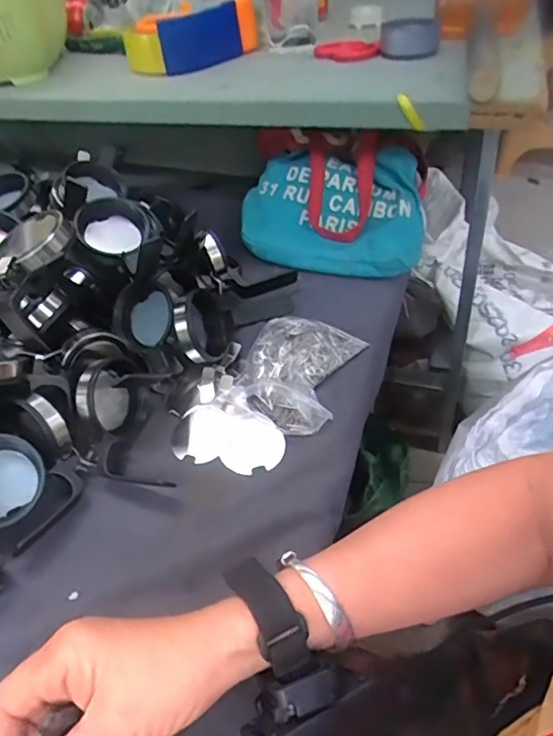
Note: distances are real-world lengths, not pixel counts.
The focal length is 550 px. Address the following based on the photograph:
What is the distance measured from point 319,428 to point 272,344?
11.2cm

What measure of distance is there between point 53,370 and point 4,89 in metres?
0.424

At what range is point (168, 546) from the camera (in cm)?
40.8

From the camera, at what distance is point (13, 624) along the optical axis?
0.378m

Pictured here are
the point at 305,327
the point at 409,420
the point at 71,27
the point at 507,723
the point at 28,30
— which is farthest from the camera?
the point at 409,420

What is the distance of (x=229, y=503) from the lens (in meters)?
0.430

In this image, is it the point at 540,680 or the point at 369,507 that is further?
the point at 369,507

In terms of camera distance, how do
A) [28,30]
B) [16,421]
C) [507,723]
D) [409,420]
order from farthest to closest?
1. [409,420]
2. [28,30]
3. [16,421]
4. [507,723]

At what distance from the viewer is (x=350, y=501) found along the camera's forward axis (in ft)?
2.767

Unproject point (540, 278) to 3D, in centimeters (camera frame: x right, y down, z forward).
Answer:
(51.8, -17.5, 107.6)

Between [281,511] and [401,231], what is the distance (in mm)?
351

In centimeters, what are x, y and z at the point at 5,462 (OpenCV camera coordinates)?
(-21.5, 7.5, 43.6)

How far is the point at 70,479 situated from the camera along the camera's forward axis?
17.25 inches

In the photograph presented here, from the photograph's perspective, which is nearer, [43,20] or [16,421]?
[16,421]

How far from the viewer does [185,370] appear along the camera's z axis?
0.532 metres

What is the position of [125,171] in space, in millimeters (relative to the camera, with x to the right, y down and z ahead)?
(-224, -291, 815)

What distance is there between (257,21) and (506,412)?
1.819 ft

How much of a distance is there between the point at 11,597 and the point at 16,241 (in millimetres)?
296

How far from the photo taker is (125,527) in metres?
0.426

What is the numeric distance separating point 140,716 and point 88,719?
0.025 metres

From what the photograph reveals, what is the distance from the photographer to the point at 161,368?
0.506 m

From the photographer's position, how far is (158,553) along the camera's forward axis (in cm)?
40.5

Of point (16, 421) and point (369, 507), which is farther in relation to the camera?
point (369, 507)
